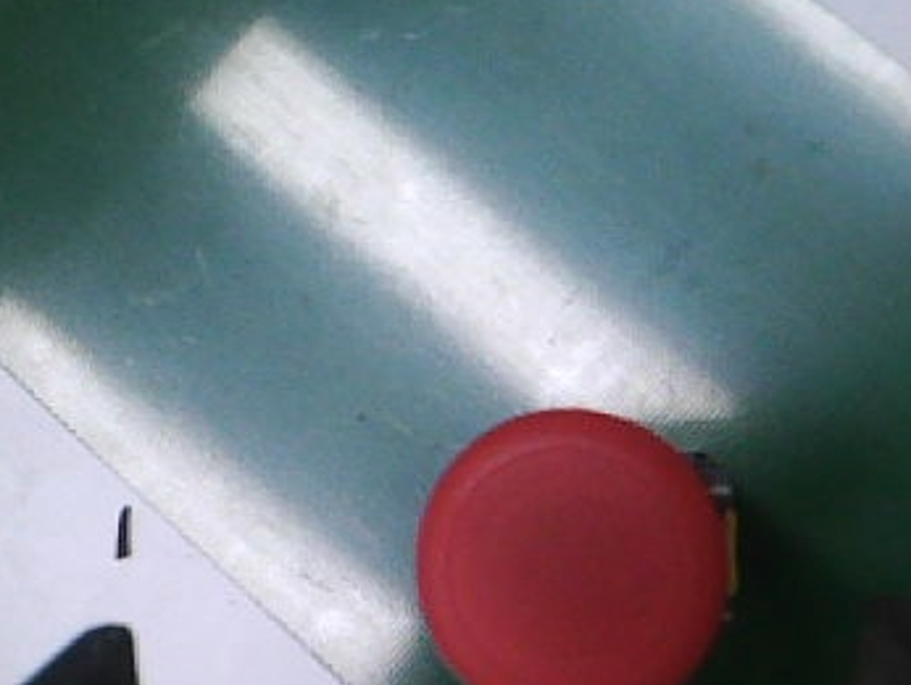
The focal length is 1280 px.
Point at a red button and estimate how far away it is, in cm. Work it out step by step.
Pixel: (570, 554)
Edge pixels: (419, 569), (728, 569)
Span in pixels = 728 - 419 = 309 px
Real span ~ 3.3 cm
Depth = focal length * real span / span in pixels = 1280 * 3.3 / 309 = 13.7 cm
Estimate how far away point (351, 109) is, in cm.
22.1
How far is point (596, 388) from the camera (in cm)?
21.0
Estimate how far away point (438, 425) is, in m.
0.214
